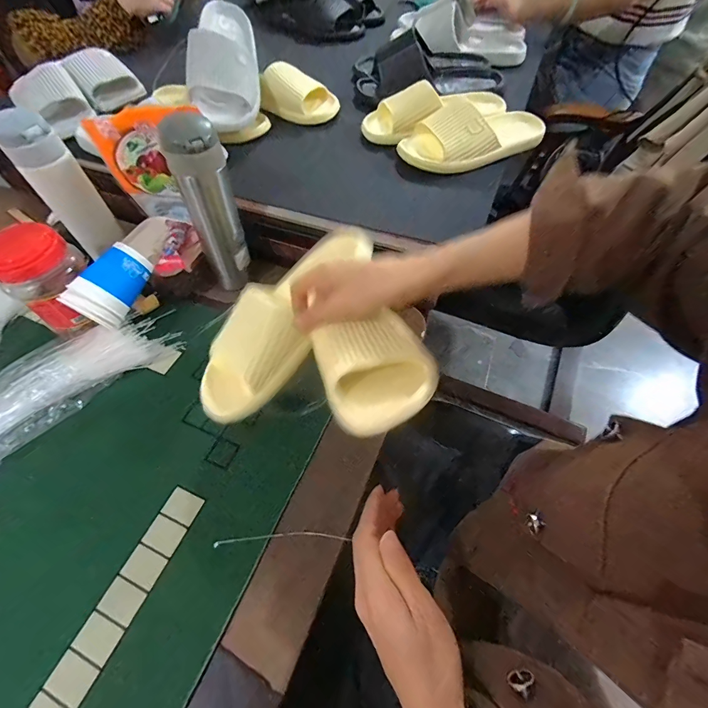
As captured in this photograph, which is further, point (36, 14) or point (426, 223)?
point (36, 14)

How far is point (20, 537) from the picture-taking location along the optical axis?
39.6cm

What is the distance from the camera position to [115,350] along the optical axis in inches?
18.53

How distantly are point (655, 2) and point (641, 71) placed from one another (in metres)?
0.146

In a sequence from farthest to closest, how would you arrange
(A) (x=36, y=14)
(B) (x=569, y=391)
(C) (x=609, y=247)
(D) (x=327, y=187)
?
(B) (x=569, y=391)
(A) (x=36, y=14)
(D) (x=327, y=187)
(C) (x=609, y=247)

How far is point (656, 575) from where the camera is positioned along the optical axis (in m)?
0.204

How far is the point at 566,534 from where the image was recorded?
258 millimetres

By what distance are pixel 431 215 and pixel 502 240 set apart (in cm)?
30.2

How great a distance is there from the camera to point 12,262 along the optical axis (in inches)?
16.92

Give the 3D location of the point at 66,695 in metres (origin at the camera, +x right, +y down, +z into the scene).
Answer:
(-0.252, 0.300, 0.310)

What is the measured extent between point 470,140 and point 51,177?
0.559 metres

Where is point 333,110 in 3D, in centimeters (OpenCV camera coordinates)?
(-3.9, -44.7, 65.0)

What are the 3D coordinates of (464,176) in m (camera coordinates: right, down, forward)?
(0.167, -0.267, 0.532)

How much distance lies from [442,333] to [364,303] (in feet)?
3.581

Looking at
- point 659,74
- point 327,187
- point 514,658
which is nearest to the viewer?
point 514,658

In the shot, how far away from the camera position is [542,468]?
0.309 meters

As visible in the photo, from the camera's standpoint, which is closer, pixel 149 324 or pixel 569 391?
pixel 149 324

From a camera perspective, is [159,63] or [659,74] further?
[659,74]

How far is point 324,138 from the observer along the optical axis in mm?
610

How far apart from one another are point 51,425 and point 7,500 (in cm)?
8.7

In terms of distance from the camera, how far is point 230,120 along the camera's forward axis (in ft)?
1.920

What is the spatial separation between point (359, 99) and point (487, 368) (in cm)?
96.0

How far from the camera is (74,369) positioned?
451 mm
